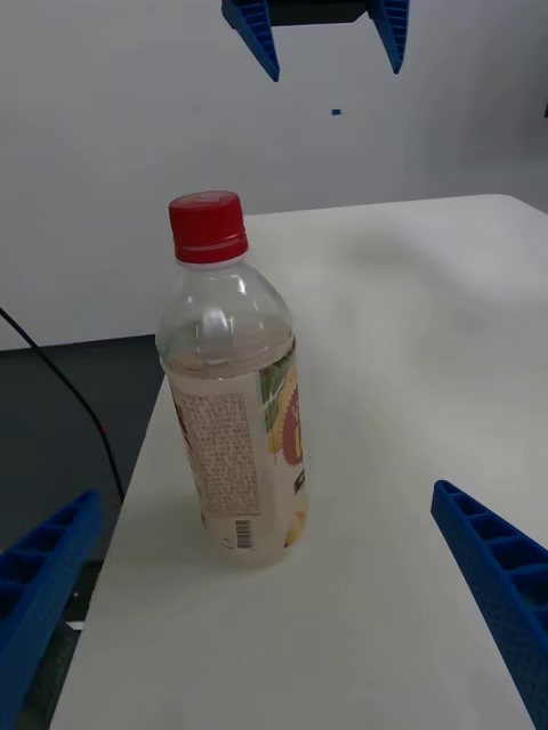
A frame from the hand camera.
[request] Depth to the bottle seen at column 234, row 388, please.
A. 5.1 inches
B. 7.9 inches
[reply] B.
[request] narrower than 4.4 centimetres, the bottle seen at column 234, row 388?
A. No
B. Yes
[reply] A.
